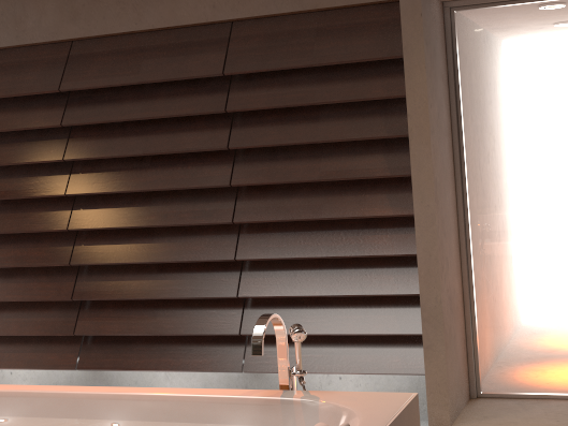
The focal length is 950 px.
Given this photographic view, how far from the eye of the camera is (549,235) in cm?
465

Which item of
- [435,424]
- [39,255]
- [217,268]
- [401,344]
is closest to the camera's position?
[435,424]

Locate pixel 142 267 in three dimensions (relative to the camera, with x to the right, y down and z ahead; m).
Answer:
(-0.76, 0.29, 5.17)

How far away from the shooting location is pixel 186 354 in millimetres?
5063

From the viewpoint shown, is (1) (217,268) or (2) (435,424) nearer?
(2) (435,424)

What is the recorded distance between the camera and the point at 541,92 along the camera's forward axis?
4609 mm

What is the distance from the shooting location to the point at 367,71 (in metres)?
4.63

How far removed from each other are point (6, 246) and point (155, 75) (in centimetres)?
135

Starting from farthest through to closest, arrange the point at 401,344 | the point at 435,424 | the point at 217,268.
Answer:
the point at 217,268 > the point at 401,344 > the point at 435,424

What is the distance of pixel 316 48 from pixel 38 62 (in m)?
1.67

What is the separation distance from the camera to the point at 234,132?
4871 mm

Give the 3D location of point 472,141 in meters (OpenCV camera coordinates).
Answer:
(0.95, -0.36, 4.75)

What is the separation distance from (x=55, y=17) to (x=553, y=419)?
3.32 meters

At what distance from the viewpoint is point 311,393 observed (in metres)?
3.10

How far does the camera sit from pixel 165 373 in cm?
527

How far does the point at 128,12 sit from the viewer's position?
16.7ft

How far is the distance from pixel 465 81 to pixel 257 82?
1.06m

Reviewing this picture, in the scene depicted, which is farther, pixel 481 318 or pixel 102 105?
pixel 102 105

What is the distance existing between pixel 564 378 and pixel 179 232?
208 centimetres

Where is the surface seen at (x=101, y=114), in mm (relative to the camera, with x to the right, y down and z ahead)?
(-979, -532, 5118)

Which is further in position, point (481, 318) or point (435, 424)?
point (481, 318)

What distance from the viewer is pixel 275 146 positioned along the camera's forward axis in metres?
4.86

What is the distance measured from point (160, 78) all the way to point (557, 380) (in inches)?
98.9
